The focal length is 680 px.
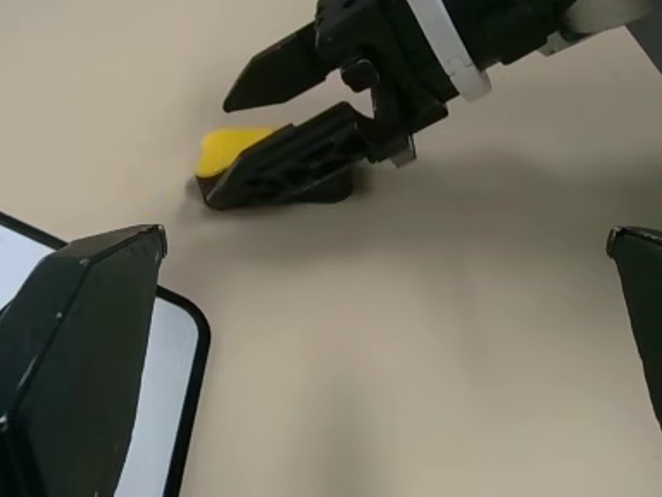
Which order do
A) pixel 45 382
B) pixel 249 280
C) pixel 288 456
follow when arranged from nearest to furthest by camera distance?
pixel 45 382 → pixel 288 456 → pixel 249 280

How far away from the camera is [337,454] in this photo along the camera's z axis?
21.1 cm

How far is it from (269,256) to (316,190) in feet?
0.130

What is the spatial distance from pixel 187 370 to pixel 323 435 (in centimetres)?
4.8

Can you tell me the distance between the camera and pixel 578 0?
231mm

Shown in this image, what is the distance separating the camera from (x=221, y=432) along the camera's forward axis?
0.214 meters

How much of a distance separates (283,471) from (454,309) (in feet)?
0.281

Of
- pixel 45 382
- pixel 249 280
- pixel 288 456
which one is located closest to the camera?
pixel 45 382

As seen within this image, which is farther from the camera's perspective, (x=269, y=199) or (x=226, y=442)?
(x=269, y=199)

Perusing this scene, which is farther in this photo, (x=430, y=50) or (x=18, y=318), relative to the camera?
(x=430, y=50)

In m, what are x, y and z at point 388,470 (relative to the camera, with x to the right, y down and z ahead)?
(0.017, 0.065, 0.207)

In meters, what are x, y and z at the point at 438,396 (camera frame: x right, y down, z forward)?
(0.035, 0.048, 0.225)

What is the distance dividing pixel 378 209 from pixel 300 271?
4.9cm

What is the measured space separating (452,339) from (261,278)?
0.248ft

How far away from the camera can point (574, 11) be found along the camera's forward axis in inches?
9.26

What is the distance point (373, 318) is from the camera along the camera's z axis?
250 mm

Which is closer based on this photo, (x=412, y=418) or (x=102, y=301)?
(x=102, y=301)

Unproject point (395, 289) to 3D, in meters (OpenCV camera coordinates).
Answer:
(0.024, 0.015, 0.259)

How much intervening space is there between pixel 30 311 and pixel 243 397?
16.1 cm

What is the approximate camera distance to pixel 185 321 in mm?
234

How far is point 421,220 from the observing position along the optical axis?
0.943ft

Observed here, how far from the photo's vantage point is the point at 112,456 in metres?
0.081

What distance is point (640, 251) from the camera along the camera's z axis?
0.314ft
